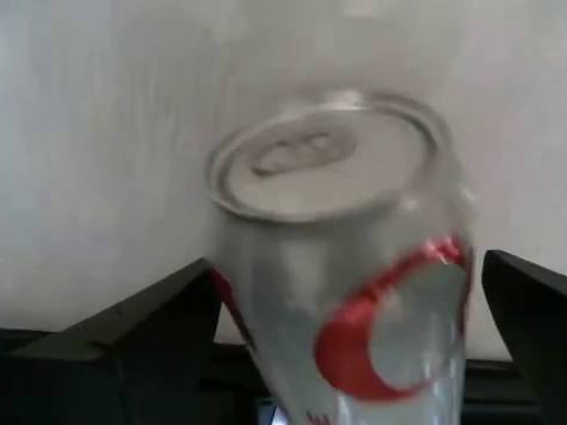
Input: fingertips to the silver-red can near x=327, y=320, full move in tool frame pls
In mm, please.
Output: 8 millimetres left / 1 millimetre down / 19 millimetres back
